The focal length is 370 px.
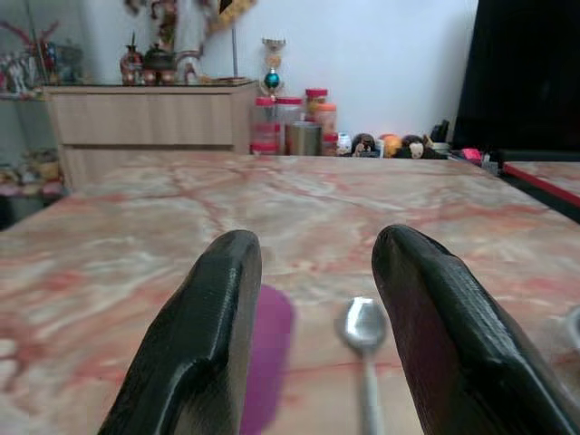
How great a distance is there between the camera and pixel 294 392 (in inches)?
11.46

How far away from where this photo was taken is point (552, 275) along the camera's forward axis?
0.457m

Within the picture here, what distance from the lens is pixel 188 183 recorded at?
798 mm

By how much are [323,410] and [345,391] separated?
0.025 m

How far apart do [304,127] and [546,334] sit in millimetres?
1145

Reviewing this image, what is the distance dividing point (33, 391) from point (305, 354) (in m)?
0.222

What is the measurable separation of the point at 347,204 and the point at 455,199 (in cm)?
22.2

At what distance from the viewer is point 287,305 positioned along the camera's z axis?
25.9 centimetres

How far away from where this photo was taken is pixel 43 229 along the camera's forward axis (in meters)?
0.572

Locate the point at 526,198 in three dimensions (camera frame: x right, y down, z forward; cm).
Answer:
(47.5, -3.9, 73.2)

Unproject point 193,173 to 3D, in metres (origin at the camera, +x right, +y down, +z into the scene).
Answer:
(-0.231, -0.104, 0.868)

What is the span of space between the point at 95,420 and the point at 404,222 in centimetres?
49.7

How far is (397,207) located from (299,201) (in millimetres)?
182

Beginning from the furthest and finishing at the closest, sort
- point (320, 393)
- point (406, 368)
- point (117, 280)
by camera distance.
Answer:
1. point (117, 280)
2. point (320, 393)
3. point (406, 368)

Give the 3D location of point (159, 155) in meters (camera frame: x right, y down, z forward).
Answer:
(-0.358, -0.169, 0.999)

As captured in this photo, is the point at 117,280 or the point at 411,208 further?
the point at 411,208

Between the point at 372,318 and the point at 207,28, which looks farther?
the point at 207,28

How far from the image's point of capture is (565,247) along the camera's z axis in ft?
1.728

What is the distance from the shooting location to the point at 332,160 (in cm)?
98.6

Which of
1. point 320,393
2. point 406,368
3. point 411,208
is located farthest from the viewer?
point 411,208

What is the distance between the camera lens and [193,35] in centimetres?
135.4

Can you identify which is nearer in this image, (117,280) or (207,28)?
(117,280)

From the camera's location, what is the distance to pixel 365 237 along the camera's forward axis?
555 millimetres
